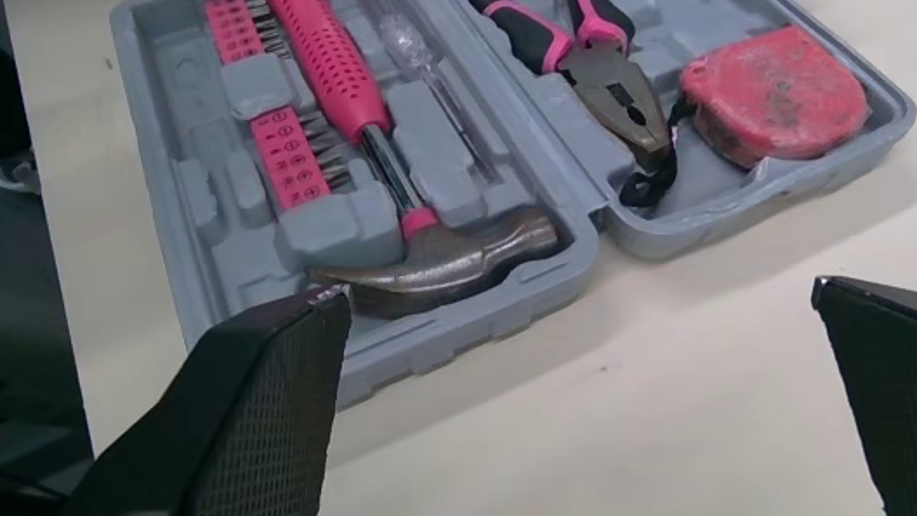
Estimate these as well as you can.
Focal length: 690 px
To centre the tape measure in a zoomed-in view, which direction should the image itself be dragged, right or left? left
To spot the tape measure near the beginning of an edge-to-edge sweep of the photo, should the sweep begin at the left or right edge? right
